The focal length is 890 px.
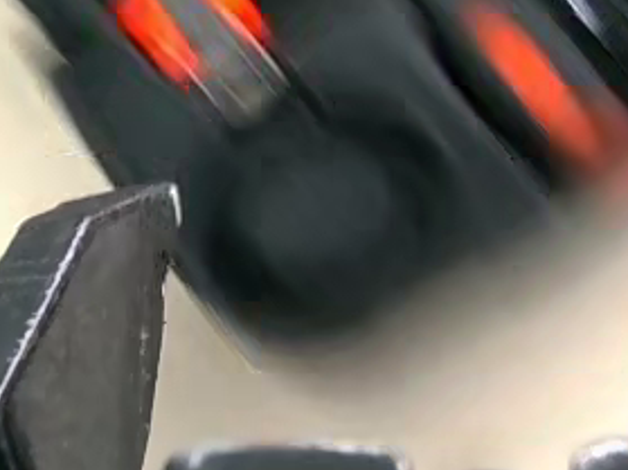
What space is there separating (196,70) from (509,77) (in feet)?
0.242

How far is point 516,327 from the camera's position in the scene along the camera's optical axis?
193mm

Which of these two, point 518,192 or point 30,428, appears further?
point 518,192

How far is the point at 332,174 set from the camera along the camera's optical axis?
201 mm

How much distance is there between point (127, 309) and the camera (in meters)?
0.086

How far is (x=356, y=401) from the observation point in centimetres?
19.1

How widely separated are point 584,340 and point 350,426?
0.174ft

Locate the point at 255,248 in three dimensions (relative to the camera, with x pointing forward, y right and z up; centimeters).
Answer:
(19.4, -1.2, -0.3)

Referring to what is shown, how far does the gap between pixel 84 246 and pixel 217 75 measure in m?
0.143

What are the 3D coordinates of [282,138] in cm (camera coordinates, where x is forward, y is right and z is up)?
(20.7, -0.7, 2.3)

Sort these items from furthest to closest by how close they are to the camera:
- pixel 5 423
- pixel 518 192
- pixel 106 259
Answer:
pixel 518 192
pixel 106 259
pixel 5 423

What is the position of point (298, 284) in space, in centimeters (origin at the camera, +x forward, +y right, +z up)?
(18.6, -0.3, -1.0)

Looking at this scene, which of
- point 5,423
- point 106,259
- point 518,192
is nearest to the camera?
point 5,423

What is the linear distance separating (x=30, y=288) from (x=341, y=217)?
12.9 centimetres

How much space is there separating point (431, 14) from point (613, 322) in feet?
0.270

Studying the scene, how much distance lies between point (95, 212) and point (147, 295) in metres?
0.014

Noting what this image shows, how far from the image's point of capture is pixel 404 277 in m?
0.179

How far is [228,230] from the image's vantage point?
0.644ft

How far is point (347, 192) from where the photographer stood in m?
0.198

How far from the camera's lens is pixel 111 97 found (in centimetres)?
21.0

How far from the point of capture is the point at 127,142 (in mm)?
205
